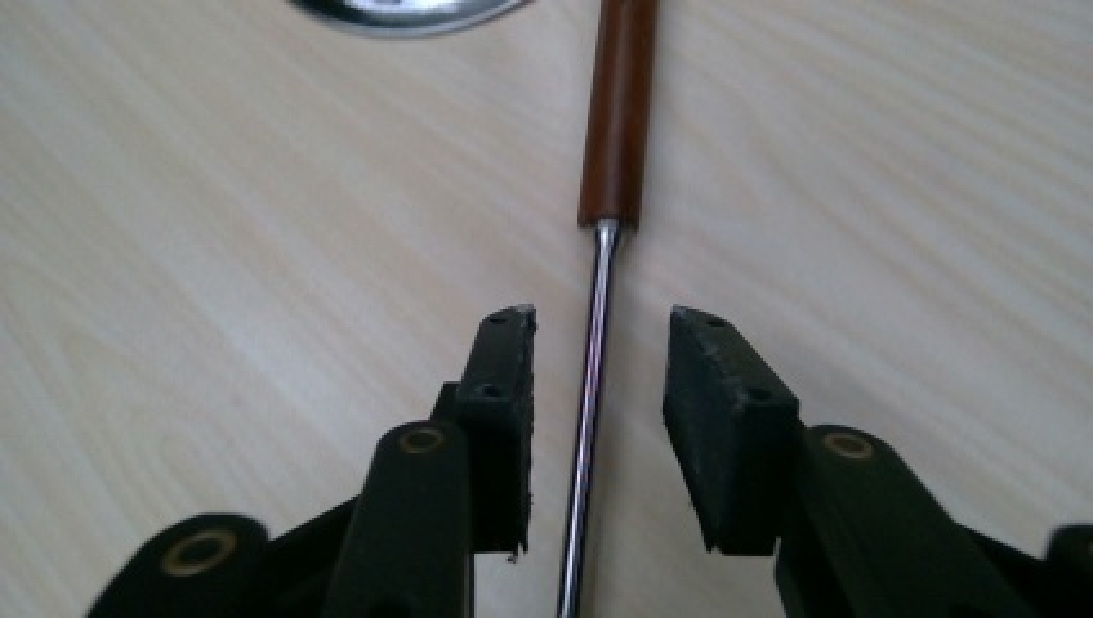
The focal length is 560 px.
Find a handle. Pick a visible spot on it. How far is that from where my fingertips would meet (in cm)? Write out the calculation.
Where the fingertips would meet: pixel (589, 351), depth: about 11.2 cm
Handle: pixel (612, 142), depth: about 15.6 cm
Ahead = object depth - fingertip depth = 15.6 - 11.2 = 4.4 cm
Right of the fingertips: about 1.0 cm
Down from the fingertips: about -5.5 cm
Total distance = sqrt(ahead^2 + right^2 + down^2) = sqrt(4.4^2 + 1.0^2 + (-5.5)^2) = 7.1 cm
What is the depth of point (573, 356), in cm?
16.1
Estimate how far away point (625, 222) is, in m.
0.15
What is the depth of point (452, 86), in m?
0.18
